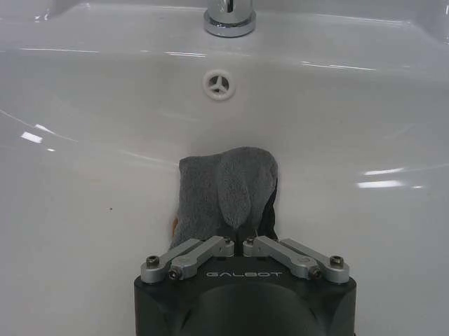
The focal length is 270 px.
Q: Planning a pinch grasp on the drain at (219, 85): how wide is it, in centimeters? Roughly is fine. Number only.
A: 3
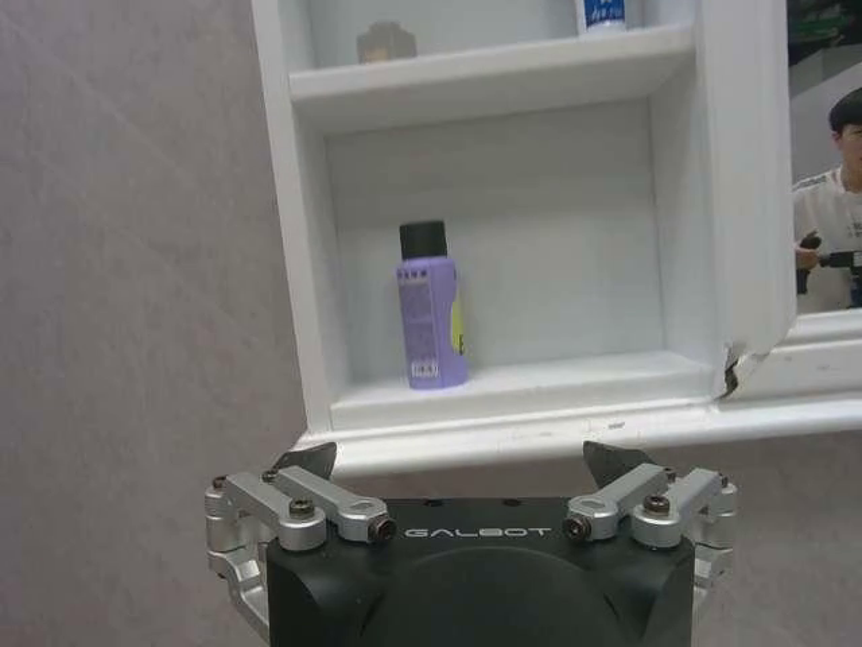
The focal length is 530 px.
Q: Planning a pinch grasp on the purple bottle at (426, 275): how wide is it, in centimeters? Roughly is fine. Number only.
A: 4
